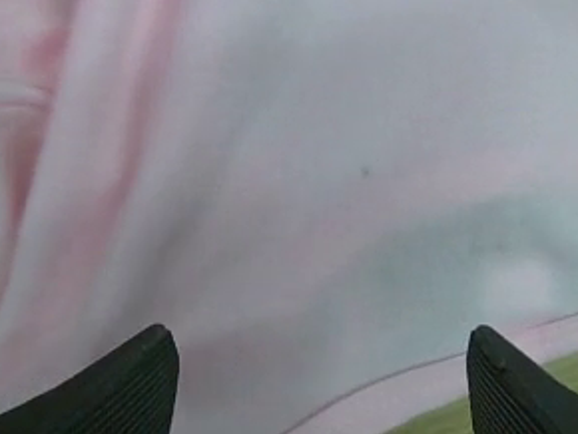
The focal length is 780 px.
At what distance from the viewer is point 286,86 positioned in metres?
0.21

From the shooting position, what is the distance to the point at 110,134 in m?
0.20

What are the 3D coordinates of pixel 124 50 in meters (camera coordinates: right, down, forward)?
(-0.040, -0.041, 0.197)

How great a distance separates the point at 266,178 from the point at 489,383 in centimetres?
10.4

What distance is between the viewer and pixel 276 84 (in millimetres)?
206

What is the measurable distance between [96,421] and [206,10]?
4.92 inches

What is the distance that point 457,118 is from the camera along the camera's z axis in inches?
8.53

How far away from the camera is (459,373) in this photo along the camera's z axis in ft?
0.74

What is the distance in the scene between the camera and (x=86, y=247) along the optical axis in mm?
201

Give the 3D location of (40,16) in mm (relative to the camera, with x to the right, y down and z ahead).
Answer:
(-59, -48, 192)

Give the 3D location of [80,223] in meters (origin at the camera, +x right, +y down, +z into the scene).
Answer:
(-0.052, 0.002, 0.200)

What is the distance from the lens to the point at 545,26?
0.22m

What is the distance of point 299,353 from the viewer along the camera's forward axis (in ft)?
0.71

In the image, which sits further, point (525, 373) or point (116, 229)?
point (116, 229)

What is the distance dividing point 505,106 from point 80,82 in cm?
11.4

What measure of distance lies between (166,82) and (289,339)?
0.248 ft

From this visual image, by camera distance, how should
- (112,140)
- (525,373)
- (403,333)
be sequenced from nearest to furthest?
(525,373)
(112,140)
(403,333)

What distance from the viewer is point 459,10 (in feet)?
0.70

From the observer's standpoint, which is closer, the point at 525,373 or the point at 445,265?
the point at 525,373

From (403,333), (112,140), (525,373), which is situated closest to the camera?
(525,373)

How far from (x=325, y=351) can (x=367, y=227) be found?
0.04 metres

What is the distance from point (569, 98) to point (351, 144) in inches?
2.64
